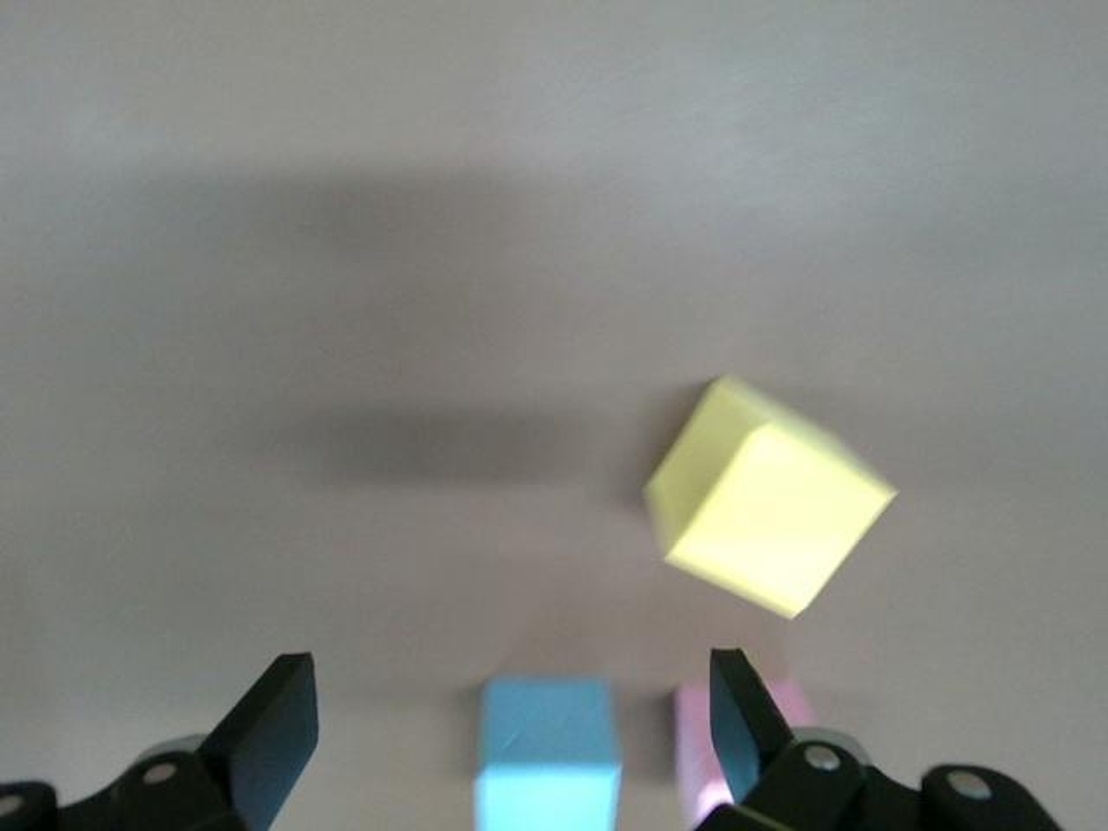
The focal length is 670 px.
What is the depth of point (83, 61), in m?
0.247
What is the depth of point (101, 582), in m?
0.324
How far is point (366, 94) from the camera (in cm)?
25.2
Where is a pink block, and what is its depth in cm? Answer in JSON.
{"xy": [702, 783], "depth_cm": 30.0}
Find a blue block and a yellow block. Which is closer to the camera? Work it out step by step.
Blue block: pixel (551, 766), depth ≈ 30.1 cm
Yellow block: pixel (759, 501), depth ≈ 25.2 cm
Comparison: 25.2 < 30.1
Answer: yellow block
